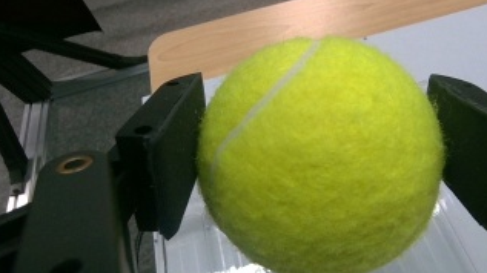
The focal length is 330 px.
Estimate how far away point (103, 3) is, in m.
1.436
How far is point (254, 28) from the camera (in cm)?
35.1
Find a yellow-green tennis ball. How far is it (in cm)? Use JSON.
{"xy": [318, 157], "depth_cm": 7.7}
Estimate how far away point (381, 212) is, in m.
0.080
